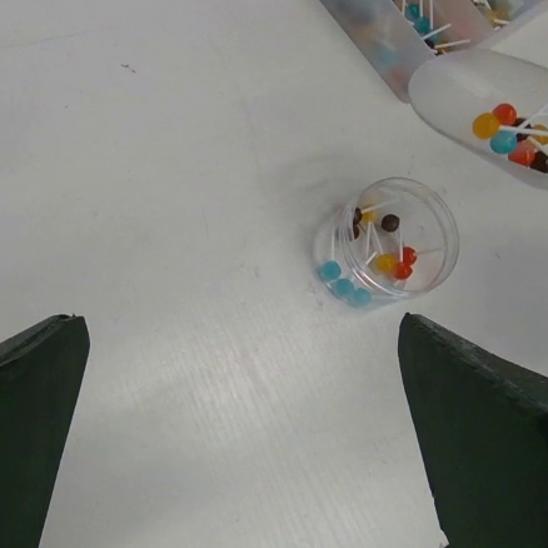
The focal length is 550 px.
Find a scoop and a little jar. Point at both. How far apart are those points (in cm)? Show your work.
Scoop: at (534, 118), depth ≈ 28.3 cm
Little jar: at (387, 239), depth ≈ 41.2 cm
Difference in the image plane ≈ 7.4 cm
Depth difference = 41.2 − 28.3 = 12.9 cm
Straight-line distance = √(difference in the image plane² + depth difference²) = √(7.4² + 12.9²) = 14.9 cm
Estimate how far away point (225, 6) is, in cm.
45.0
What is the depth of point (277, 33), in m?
0.457
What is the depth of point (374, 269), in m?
0.399
